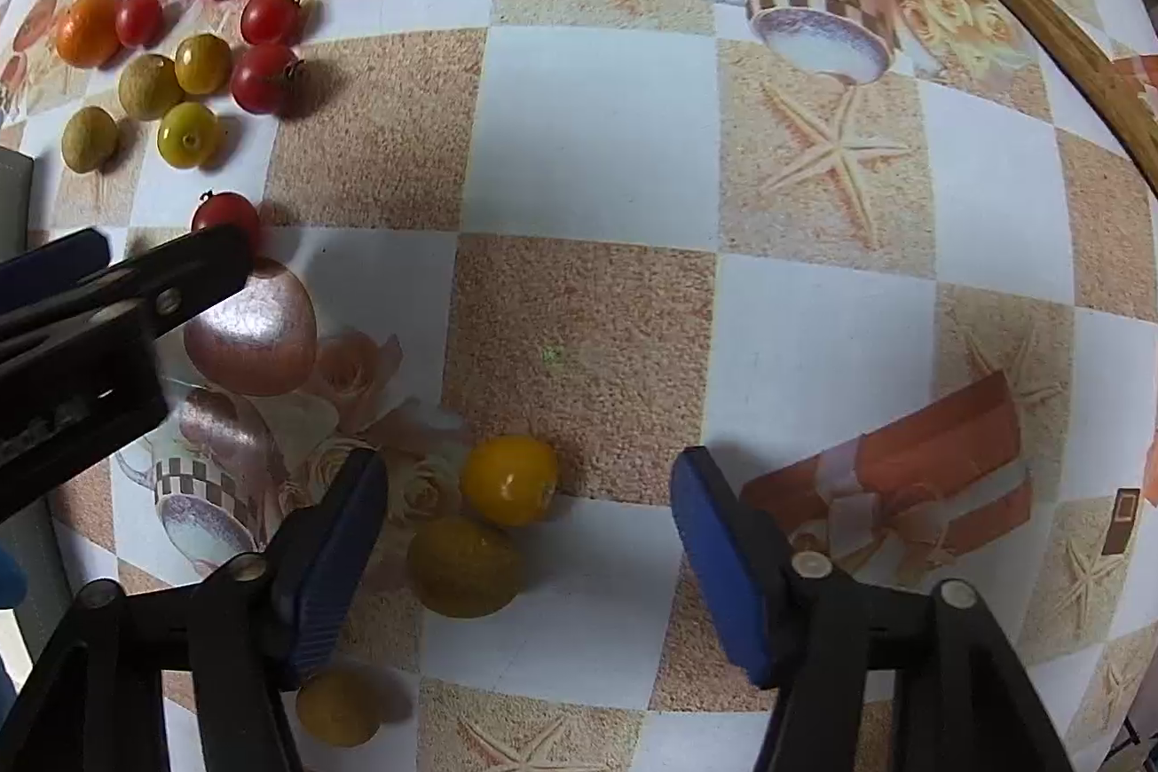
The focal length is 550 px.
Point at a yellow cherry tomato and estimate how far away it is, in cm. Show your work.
Location: (513, 473)
Opposite edges: (467, 461), (551, 496)
Size in the image = √((551 - 467)² + (496 - 461)²) = 91 px
Real size ≈ 2.1 cm
Distance = focal length · real size / size in the image = 550 · 2.1 / 91 = 12.7 cm
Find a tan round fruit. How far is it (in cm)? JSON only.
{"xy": [335, 705], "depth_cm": 11.8}
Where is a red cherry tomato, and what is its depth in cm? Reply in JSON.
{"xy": [217, 208], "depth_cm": 13.5}
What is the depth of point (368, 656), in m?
0.136
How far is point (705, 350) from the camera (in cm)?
12.9
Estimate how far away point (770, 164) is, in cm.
12.9
